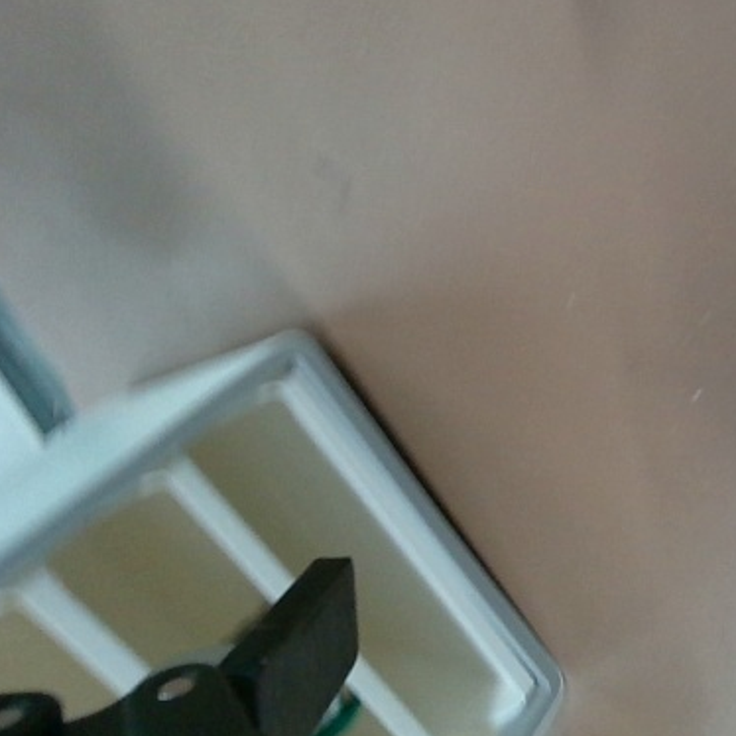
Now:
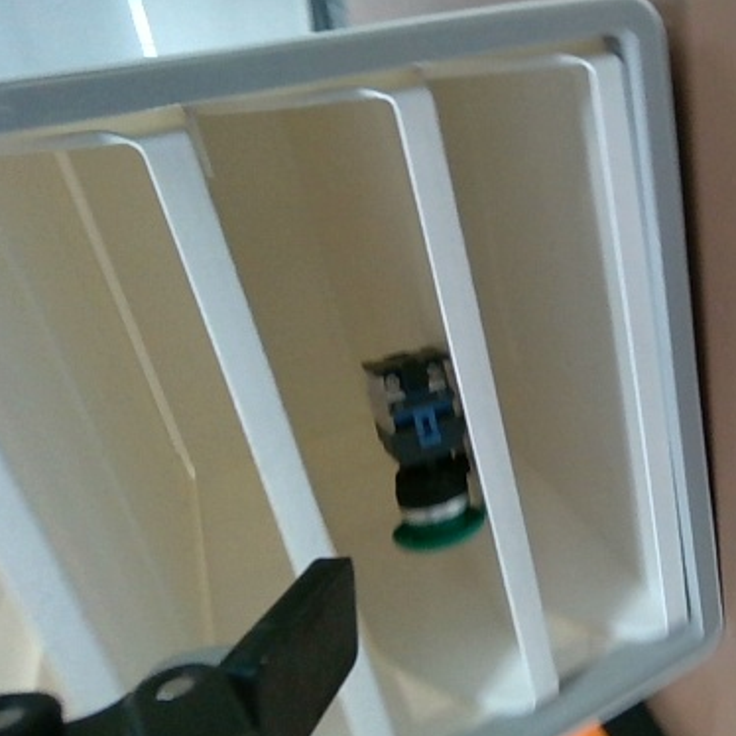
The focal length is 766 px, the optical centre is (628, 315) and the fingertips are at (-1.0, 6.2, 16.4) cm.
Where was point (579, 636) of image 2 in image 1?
out of view
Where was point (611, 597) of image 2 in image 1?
[479, 702]
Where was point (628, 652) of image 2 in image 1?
[508, 729]
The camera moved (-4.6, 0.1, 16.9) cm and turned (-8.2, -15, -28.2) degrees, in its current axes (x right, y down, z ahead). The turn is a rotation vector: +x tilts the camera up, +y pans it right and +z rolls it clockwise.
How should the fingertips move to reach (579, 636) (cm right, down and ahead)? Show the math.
Match in image 1: out of view, so can't triangulate
Depth ≈ 34.9 cm
Right of the camera = (x - centre x) * depth / focal length = (579 - 628) * 34.9 / 766 = -2.2 cm
Down from the camera = (y - centre y) * depth / focal length = (636 - 315) * 34.9 / 766 = 14.6 cm
From the fingertips = (right, down, depth) - fingertips = (-2.2, 14.6, 34.9) - (-1.0, 6.2, 16.4) = (-1.2, 8.4, 18.5) cm
Between the fingers? no
